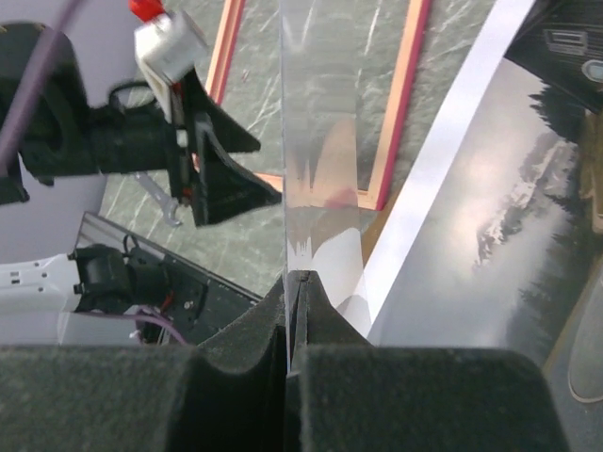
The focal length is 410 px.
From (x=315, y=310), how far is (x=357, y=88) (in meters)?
0.447

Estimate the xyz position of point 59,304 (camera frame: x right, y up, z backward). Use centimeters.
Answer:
(-30.1, -9.8, -51.7)

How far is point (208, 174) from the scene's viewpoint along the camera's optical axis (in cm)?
33.9

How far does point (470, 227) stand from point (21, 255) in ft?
2.574

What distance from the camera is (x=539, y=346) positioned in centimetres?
34.6

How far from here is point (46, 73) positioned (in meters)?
0.274

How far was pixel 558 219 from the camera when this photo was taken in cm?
35.2

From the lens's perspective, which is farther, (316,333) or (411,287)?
(411,287)

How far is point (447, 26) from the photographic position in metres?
0.441

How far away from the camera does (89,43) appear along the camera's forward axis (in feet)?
2.474

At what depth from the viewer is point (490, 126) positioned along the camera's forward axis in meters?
0.396

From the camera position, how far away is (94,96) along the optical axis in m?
0.784

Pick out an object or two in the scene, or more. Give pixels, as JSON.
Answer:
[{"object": "thin clear pane", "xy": [317, 113]}]

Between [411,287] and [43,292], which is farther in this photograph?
[43,292]

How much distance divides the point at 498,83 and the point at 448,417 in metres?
0.440

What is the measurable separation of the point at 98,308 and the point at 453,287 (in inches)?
17.88

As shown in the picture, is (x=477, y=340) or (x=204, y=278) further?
(x=204, y=278)

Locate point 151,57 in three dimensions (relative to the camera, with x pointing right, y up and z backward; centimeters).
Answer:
(-10.7, 12.0, -29.2)
